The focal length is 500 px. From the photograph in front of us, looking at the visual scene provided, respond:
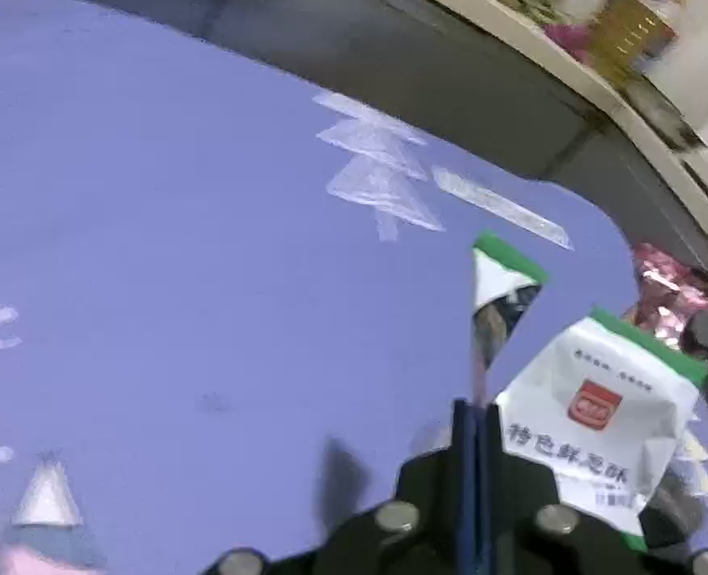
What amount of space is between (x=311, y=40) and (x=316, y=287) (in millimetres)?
463

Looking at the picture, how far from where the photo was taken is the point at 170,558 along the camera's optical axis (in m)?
0.15

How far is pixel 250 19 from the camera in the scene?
1.795 feet

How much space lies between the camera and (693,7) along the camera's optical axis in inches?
37.66

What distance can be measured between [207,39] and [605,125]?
0.76 meters

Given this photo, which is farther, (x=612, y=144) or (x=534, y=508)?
(x=612, y=144)

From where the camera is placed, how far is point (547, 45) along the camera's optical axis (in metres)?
0.69

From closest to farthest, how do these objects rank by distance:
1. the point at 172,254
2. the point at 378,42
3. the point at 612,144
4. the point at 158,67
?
the point at 172,254
the point at 158,67
the point at 378,42
the point at 612,144

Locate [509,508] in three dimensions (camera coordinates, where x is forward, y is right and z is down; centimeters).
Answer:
(8.1, 2.7, 4.0)

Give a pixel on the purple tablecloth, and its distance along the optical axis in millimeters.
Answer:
(141, 244), 225 millimeters

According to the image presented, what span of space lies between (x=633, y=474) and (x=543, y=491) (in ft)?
0.20

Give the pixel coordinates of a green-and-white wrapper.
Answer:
[496,296]

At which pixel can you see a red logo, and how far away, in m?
(594, 419), 0.126 m

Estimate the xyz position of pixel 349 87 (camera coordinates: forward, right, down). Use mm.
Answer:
(682, -17, -285)

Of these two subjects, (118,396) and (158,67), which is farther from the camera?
(158,67)

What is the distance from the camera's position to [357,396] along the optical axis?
0.24 m

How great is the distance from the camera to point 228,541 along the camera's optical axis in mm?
166

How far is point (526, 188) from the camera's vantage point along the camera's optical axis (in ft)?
1.71

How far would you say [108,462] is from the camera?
161 millimetres

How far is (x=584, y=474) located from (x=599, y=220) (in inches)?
21.06
